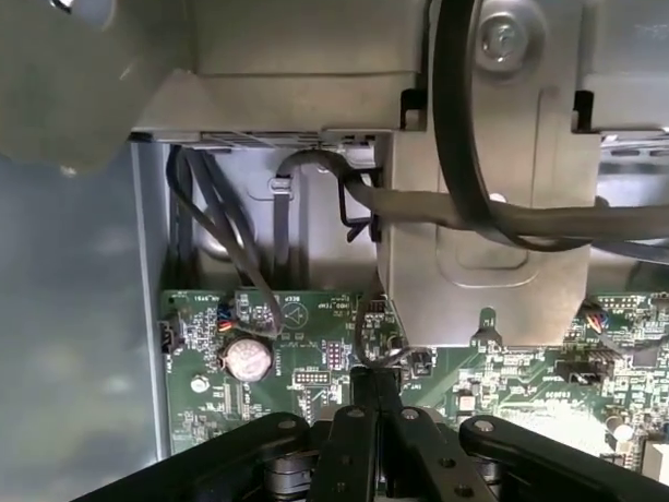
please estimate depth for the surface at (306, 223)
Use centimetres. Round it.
20 centimetres
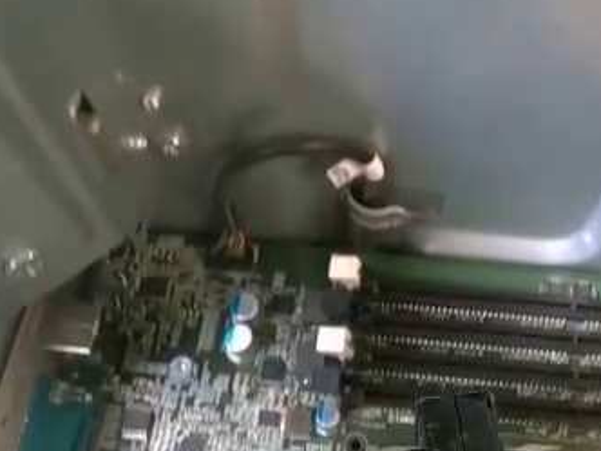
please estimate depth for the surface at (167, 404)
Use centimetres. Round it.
20 centimetres
